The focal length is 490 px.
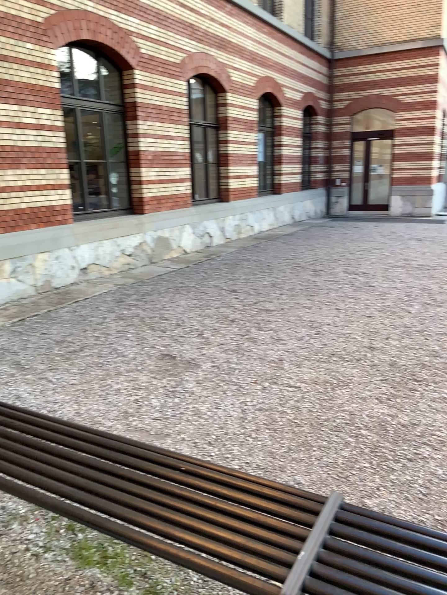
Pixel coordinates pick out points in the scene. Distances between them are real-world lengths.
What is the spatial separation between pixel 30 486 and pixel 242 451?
139cm

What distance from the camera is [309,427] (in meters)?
3.21

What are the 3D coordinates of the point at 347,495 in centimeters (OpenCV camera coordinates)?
(64, 105, 254)

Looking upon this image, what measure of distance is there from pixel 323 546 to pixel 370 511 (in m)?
0.24

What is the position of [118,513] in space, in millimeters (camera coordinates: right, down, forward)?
(-357, 768, 1701)

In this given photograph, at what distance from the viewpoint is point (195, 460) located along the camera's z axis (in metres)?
2.04

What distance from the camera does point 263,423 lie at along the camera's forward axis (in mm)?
3295

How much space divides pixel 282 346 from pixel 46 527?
109 inches

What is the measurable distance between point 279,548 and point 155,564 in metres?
0.80

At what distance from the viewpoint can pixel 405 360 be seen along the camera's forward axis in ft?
13.8

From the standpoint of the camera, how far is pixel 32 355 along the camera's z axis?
4543 mm

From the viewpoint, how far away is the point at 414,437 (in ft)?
9.99

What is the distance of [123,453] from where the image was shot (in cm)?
212

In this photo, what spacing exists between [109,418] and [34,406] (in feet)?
1.95

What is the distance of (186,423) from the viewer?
3.33 meters

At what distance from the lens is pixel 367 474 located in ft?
8.87

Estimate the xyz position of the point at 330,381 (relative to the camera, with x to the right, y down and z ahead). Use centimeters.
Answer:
(85, 71, 390)
